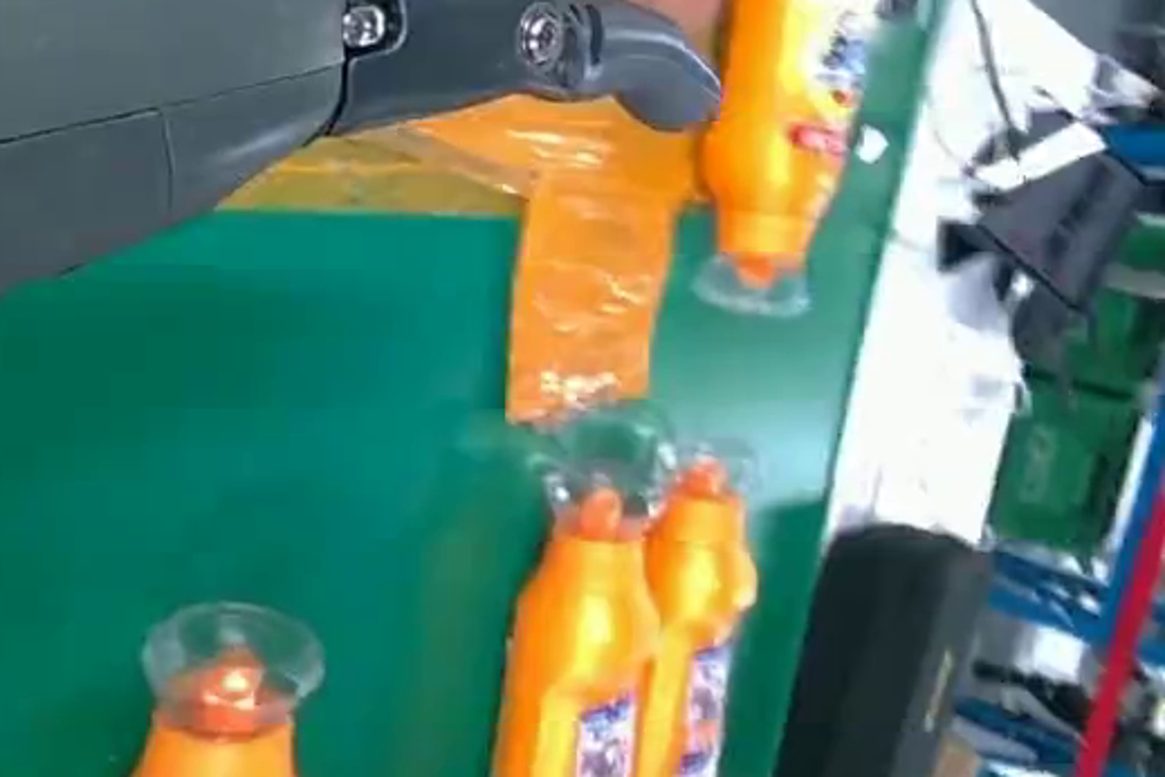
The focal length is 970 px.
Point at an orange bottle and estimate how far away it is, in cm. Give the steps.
Pixel: (613, 641)
Edges: (506, 676), (635, 695)
Apparent span = √((635 - 506)² + (695 - 676)²) = 130 px
Actual span ≈ 5.9 cm
Distance from the camera = focal length × actual span / apparent span = 970 × 5.9 / 130 = 44.0 cm
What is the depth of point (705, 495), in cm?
49.6
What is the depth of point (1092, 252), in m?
0.820
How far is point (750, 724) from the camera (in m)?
0.664
